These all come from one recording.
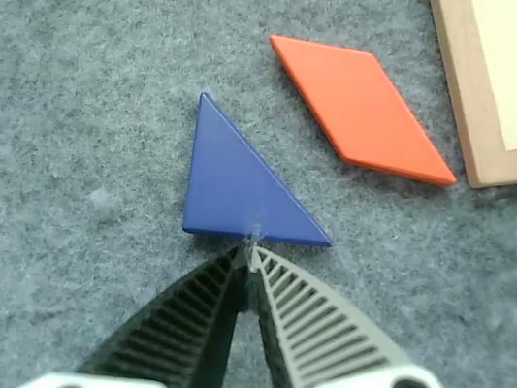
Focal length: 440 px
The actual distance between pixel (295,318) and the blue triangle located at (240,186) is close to 0.051 m.
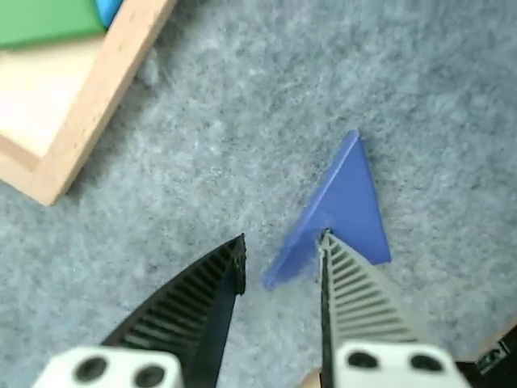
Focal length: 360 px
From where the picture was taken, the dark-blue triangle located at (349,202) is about 0.118 m away.
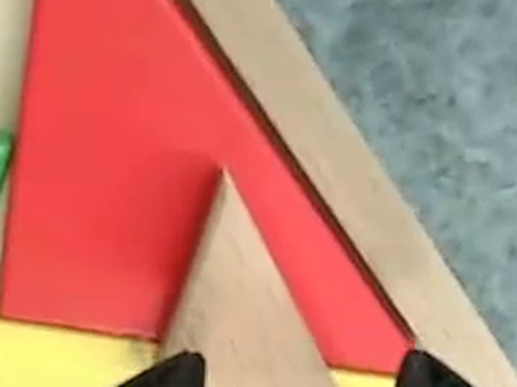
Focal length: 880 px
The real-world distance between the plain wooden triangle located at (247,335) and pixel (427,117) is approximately 0.045 m.
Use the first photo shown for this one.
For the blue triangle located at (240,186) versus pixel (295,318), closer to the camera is pixel (295,318).
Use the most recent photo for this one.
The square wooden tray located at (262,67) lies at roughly 0.128 m from the camera.
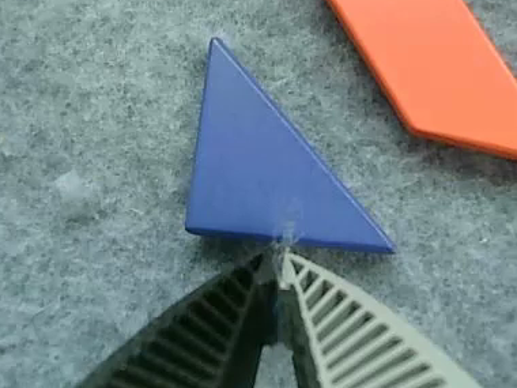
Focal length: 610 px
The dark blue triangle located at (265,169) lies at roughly 0.134 m from the camera.
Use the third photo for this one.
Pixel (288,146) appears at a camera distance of 0.131 m.
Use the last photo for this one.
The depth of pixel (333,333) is 0.098 m.
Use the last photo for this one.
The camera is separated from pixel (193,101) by 0.150 m.
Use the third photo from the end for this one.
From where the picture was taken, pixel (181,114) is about 0.114 m away.
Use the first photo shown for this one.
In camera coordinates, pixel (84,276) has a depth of 0.145 m.
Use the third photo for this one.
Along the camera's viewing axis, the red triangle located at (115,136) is 0.128 m out.
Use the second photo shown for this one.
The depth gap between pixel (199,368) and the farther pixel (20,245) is 0.056 m.
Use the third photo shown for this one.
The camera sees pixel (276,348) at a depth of 0.129 m.
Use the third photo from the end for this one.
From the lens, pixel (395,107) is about 0.109 m away.
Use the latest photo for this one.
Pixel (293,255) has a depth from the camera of 0.128 m.
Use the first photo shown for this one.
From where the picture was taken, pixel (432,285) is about 0.132 m away.
